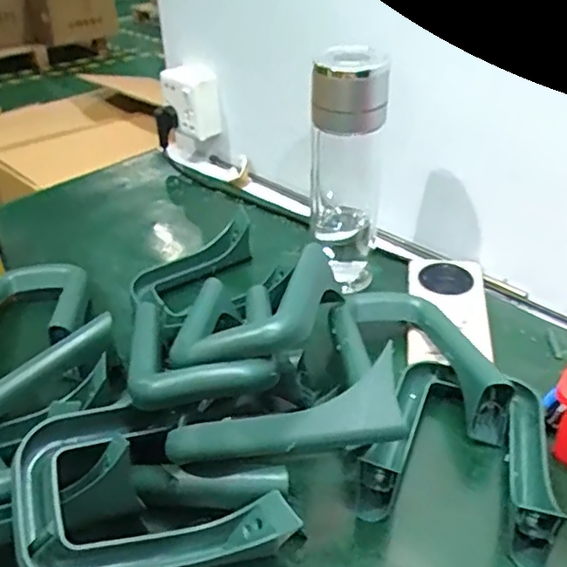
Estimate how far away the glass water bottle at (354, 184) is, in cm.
59.0
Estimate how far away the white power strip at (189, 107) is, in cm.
87.3
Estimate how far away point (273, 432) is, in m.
0.347
